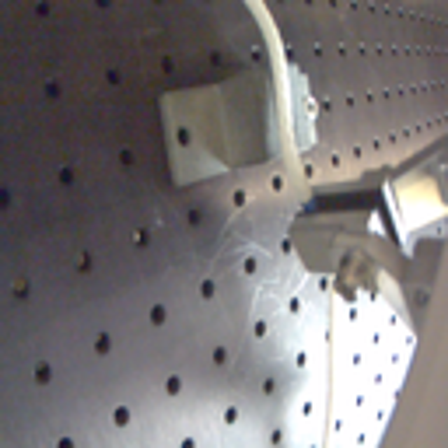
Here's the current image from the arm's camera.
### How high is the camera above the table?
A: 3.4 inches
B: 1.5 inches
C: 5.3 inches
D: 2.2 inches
C

